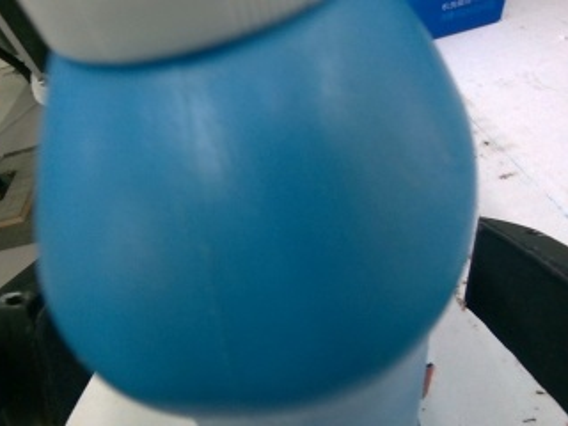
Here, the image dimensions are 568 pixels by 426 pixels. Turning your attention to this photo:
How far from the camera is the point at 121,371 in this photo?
0.054 m

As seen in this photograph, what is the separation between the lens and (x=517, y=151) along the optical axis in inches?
9.92

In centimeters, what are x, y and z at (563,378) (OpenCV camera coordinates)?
(4.8, 2.9, 6.9)

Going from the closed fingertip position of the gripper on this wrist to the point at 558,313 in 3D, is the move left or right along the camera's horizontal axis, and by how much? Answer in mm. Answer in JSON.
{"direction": "right", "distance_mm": 45}

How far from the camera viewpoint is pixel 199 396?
0.176 ft

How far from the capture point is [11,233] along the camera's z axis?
130.2 cm

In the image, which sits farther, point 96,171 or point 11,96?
point 11,96

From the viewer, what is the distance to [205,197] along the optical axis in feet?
0.163

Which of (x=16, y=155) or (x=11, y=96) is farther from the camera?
(x=11, y=96)

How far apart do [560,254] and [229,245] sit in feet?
0.210

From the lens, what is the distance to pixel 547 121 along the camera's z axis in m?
0.265

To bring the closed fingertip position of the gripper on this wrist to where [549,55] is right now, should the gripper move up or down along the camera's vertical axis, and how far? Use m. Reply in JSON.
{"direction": "up", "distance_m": 0.130}

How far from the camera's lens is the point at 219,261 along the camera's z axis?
5.0cm

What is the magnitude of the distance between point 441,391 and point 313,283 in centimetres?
14.8

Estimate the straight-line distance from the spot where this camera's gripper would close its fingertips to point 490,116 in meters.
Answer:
0.230

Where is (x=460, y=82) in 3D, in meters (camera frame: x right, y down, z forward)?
(0.139, -0.103, 0.310)

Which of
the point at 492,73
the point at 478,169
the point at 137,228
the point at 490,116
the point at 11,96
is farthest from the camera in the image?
the point at 11,96

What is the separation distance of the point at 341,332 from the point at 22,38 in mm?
2288

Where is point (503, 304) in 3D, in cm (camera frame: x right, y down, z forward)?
(4.6, 1.9, 8.4)

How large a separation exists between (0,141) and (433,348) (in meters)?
2.154

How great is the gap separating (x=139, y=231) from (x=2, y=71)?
10.033 ft

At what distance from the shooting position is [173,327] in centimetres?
5.1

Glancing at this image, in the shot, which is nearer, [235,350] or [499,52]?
[235,350]

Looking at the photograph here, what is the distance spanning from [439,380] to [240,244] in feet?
0.518

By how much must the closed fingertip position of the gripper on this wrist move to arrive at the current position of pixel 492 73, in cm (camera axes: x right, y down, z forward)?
(16.1, -11.6, 19.8)

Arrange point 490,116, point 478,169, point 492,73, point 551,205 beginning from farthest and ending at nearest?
point 492,73 → point 490,116 → point 478,169 → point 551,205

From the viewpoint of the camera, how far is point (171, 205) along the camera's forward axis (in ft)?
0.163
